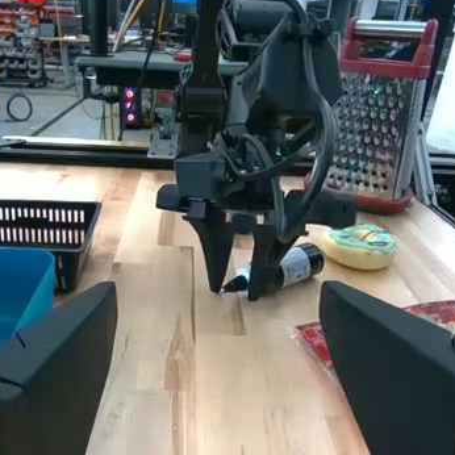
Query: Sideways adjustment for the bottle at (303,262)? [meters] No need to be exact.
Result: right 0.11
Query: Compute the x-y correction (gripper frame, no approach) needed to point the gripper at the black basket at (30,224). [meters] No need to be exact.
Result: left 0.18, down 0.11
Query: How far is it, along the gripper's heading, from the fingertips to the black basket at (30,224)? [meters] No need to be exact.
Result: 0.34
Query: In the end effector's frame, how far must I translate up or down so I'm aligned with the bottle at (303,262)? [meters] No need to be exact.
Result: down 0.13
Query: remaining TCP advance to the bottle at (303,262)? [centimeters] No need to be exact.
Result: 29
